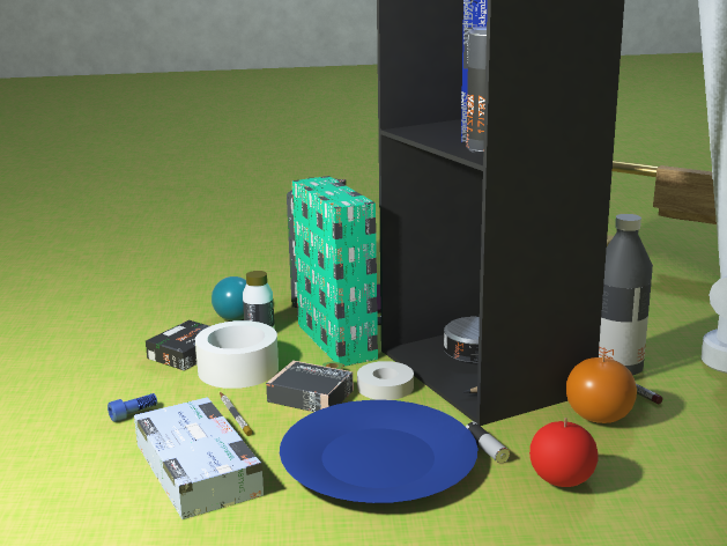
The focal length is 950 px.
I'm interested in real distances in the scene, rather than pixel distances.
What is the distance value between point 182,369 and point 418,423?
1.146 feet

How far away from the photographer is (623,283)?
118.2 cm

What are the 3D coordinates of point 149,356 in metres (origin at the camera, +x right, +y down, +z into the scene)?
(-0.294, 0.115, 1.289)

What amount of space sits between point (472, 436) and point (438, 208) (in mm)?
345

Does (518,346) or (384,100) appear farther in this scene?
(384,100)

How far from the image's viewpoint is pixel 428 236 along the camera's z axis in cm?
127.7

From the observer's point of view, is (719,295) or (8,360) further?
(8,360)

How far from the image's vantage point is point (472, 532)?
3.007ft

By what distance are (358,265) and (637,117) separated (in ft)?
5.913

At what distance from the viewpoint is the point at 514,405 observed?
3.690ft

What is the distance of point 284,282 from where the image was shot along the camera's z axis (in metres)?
1.561

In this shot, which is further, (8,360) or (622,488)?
(8,360)

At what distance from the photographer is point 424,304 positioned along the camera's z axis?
4.294ft

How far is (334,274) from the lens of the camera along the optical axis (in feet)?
4.000

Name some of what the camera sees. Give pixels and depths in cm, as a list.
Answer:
- battery (489, 443): 104.0 cm
- ball (229, 297): 137.5 cm
- pencil (236, 414): 112.5 cm

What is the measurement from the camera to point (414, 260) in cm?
127.8

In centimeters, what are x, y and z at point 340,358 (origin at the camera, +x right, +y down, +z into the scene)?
(-3.1, 11.3, 125.5)

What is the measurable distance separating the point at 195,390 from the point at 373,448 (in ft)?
0.894
